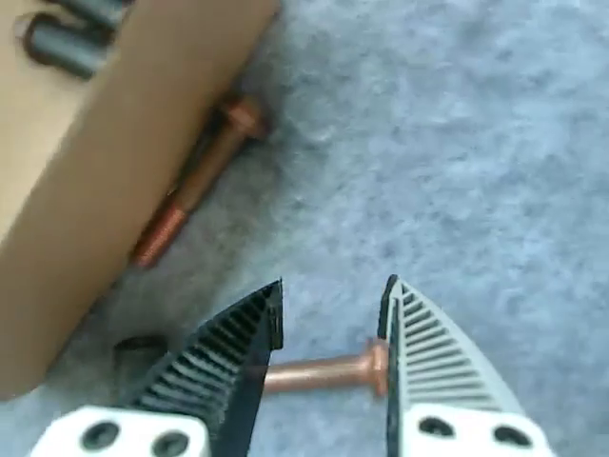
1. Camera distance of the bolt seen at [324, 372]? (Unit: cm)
~14.0 cm.
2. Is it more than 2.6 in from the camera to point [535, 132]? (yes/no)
Yes.
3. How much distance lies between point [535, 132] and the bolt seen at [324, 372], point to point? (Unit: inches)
~3.9 in.
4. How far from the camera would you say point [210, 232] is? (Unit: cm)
~15.3 cm.
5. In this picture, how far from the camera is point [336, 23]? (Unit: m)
~0.141 m.
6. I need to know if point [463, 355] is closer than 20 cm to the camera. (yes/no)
Yes.
